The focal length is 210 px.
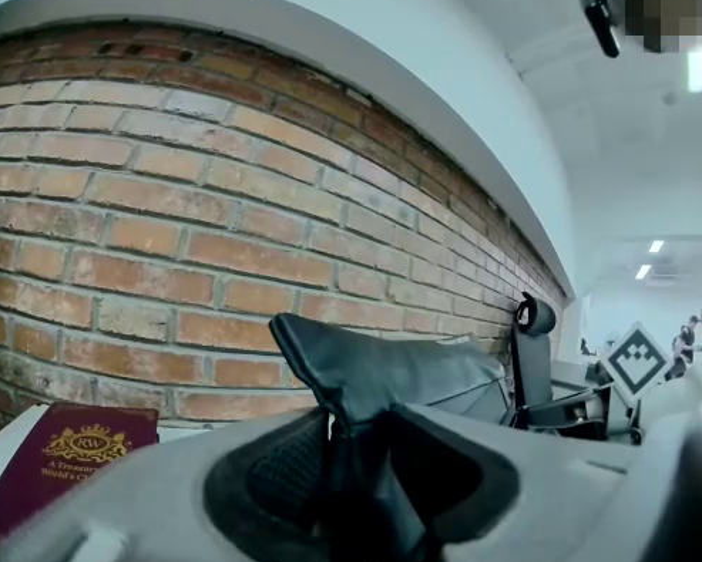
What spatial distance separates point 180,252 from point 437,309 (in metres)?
0.55

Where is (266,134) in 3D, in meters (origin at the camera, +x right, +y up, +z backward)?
(-0.146, 0.257, -0.331)

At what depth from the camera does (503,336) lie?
0.76m

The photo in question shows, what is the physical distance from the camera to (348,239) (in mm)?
404

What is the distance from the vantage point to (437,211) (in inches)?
21.38

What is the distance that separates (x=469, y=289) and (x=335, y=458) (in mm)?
651

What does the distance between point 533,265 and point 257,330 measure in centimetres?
136.9

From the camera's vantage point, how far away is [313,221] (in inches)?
14.60

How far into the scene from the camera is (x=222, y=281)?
11.56 inches

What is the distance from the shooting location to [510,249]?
2.635 feet

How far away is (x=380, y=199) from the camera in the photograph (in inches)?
17.59

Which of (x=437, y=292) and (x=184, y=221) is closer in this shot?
(x=184, y=221)

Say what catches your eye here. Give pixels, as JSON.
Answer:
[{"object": "dark red booklet", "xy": [63, 463]}]

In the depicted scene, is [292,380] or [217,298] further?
[292,380]

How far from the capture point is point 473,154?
49.5cm

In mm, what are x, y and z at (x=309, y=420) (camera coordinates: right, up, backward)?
(-18, -58, -78)

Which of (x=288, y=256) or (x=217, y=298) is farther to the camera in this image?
(x=288, y=256)

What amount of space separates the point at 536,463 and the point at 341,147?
0.49m
